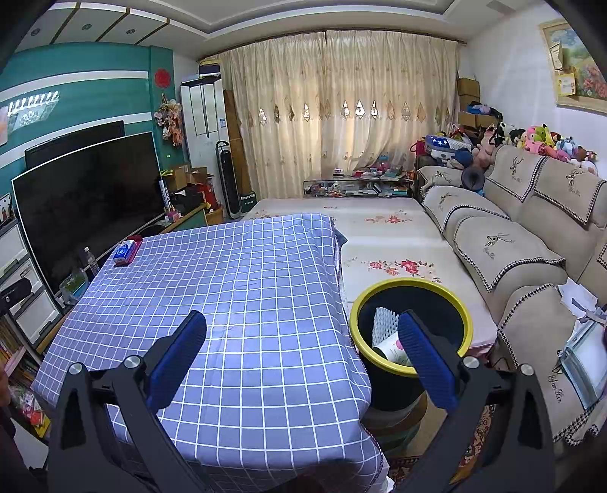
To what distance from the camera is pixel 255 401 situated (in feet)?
0.73

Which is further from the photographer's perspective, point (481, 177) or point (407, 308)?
point (481, 177)

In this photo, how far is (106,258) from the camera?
1.33 metres

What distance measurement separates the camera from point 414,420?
43.0 centimetres

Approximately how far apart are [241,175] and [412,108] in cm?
228.8

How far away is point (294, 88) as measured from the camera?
236.0 cm

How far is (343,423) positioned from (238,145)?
9.946ft

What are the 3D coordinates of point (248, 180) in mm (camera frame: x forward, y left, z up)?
(2960, 700, 898)

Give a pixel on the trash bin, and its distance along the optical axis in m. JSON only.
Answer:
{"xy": [411, 288], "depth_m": 0.448}

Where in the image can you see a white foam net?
(383, 322)

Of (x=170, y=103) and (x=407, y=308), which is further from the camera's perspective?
(x=170, y=103)

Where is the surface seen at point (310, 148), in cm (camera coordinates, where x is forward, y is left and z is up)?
(272.8, -11.7, 125.0)

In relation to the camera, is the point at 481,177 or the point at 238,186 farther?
the point at 238,186

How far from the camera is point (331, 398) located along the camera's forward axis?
0.22m

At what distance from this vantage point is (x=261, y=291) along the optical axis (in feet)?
1.31

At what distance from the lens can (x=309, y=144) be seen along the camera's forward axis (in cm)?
271.2

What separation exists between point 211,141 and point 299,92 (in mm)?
1200

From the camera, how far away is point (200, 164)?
241.3 cm

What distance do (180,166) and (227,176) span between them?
0.56 meters
